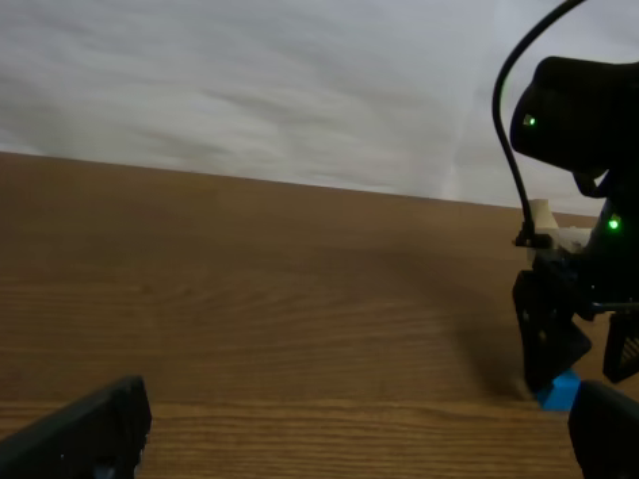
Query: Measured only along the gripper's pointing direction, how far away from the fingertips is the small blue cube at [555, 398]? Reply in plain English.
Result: Projected onto the approach axis, the distance from the fingertips to the small blue cube at [555, 398] comes to 18.6 cm.
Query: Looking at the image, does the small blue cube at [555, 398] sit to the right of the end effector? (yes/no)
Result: Yes.
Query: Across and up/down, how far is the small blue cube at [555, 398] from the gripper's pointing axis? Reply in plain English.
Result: In the gripper's frame, pointing the fingers straight at the small blue cube at [555, 398] calls for a shift of 14.3 cm to the right and 18.1 cm down.
